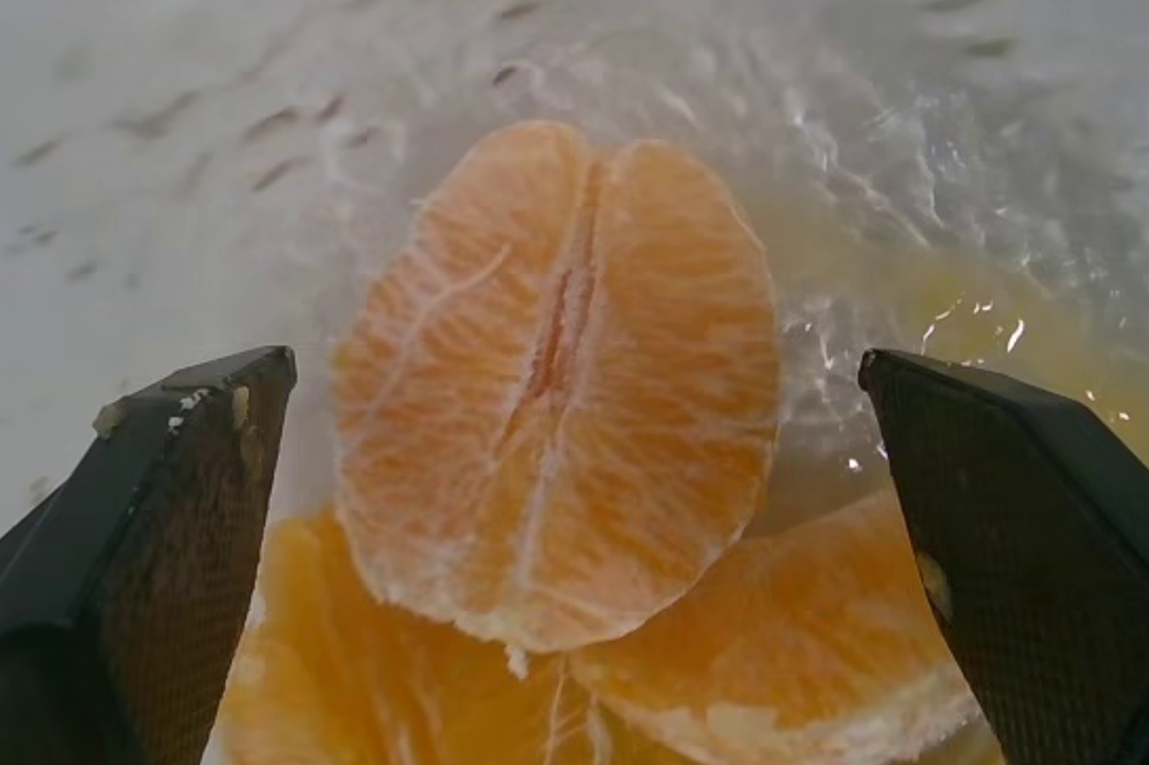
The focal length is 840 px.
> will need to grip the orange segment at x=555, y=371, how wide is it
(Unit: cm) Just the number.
5.4
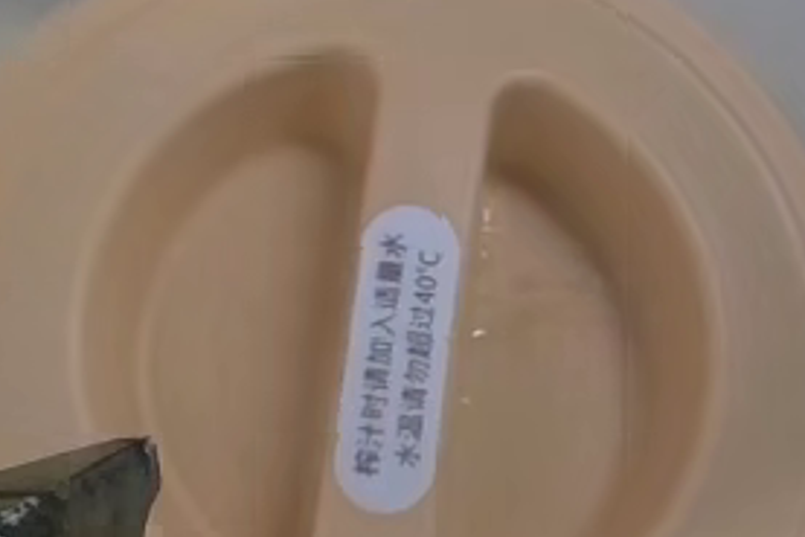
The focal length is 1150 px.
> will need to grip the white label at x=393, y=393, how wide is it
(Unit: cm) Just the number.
1.2
